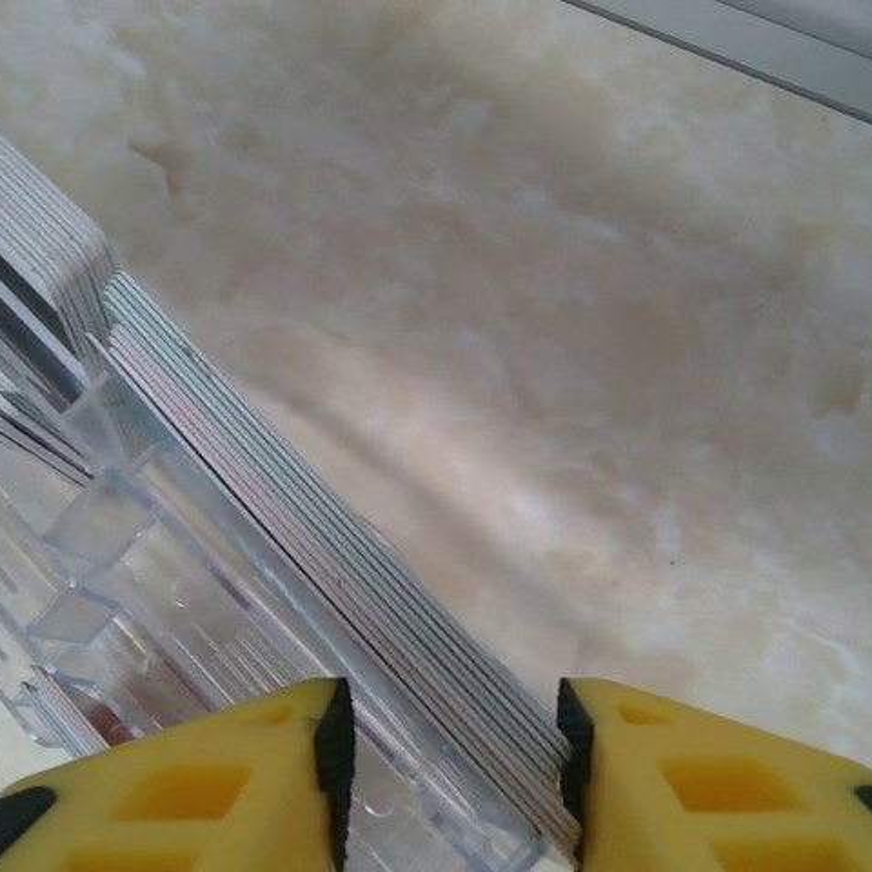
(1) I want to know the distance between the gripper fingertips and the tray at pixel x=44, y=545. Report lengths in mm. Answer in a sentence.
Solution: The gap from the gripper tips to the tray at pixel x=44, y=545 is around 169 millimetres.
